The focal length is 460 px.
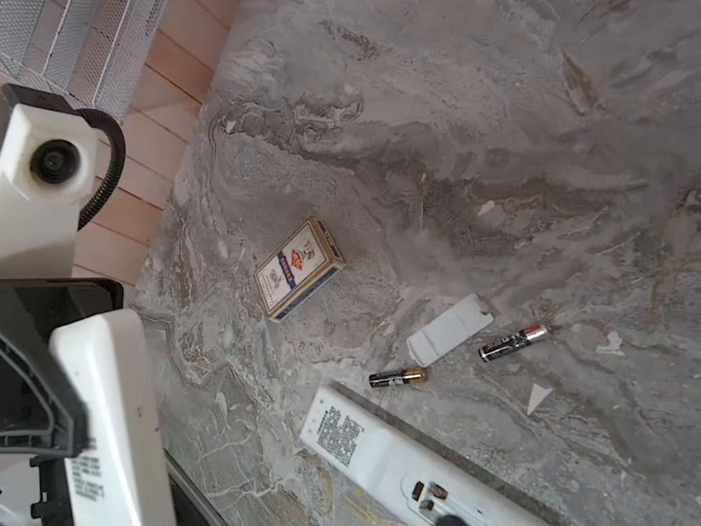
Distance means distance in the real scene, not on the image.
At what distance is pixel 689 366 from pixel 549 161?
144 mm

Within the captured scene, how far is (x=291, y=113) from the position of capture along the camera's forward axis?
56.2cm

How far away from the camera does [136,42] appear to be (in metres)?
0.560

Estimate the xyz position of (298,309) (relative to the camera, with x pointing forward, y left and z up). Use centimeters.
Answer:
(46.1, 5.4, -4.3)

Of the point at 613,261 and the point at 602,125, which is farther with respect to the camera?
the point at 602,125

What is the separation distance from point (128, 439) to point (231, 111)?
59.1cm

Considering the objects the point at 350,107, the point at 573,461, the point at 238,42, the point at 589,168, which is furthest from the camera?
the point at 238,42

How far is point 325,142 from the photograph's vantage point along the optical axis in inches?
20.23

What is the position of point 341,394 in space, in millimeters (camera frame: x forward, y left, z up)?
(389, 11, -102)

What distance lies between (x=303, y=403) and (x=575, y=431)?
203 mm

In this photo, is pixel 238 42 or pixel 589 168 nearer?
pixel 589 168

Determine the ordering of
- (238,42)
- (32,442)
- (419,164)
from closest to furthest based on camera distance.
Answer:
(32,442)
(419,164)
(238,42)

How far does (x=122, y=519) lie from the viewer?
12.1 centimetres

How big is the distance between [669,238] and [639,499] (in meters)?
0.136

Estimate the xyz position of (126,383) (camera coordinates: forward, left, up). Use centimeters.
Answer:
(12.7, 6.8, -3.5)

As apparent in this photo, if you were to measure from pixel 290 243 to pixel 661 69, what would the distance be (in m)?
0.285

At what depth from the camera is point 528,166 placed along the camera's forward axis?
0.384 meters

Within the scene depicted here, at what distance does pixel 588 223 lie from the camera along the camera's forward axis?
0.350 meters

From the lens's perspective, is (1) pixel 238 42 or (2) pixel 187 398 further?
(1) pixel 238 42

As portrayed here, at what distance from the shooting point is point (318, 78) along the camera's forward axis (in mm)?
552

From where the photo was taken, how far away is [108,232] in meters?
0.684

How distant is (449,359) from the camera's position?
0.368 meters

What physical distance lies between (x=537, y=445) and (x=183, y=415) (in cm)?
36.3
